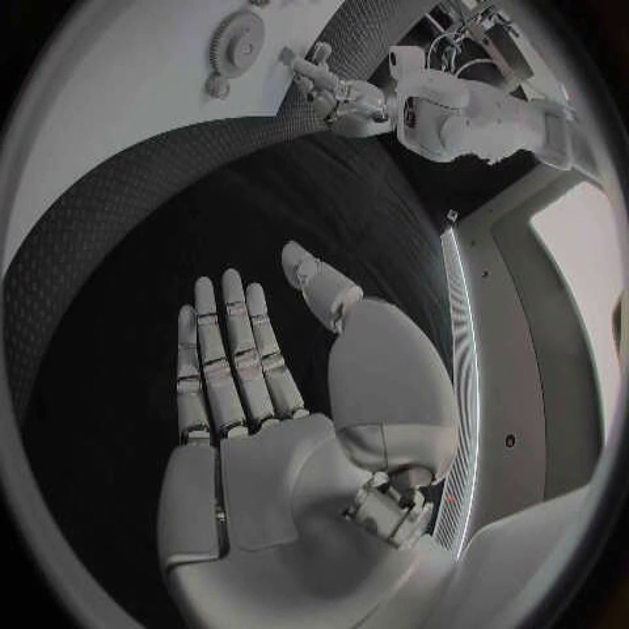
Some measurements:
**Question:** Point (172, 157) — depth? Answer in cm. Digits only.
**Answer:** 13.0

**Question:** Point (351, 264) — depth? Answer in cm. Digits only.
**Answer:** 81.2

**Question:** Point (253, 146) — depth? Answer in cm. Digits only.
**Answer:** 26.0

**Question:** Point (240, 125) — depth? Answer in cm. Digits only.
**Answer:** 18.9

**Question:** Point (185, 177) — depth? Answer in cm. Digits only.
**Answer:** 17.1

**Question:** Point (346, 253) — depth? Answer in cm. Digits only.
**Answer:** 81.2

